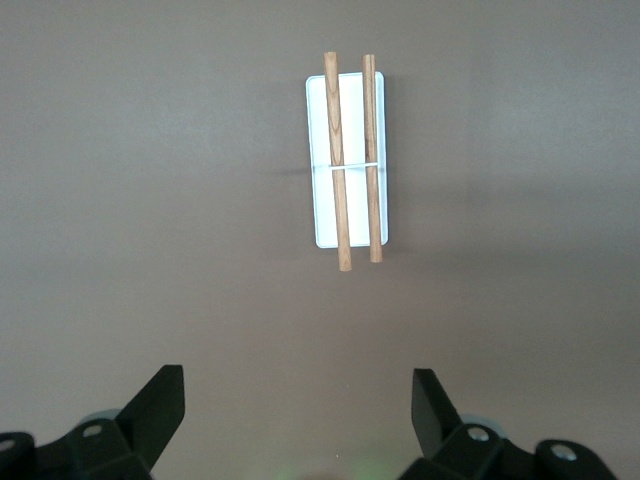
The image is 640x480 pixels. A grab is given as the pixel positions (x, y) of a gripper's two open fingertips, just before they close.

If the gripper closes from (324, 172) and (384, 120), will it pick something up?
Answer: Yes

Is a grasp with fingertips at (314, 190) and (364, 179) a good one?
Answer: Yes

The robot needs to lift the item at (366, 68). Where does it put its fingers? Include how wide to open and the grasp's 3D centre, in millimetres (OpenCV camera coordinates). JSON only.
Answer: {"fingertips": [[312, 169], [383, 167]], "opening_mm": 84, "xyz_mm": [29, -89, 454]}

